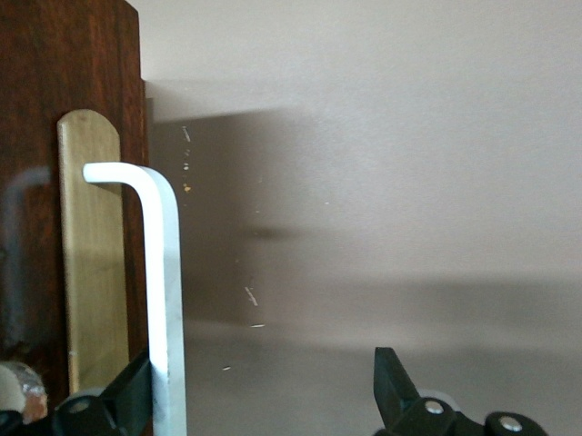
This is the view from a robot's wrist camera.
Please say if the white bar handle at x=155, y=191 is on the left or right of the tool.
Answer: left
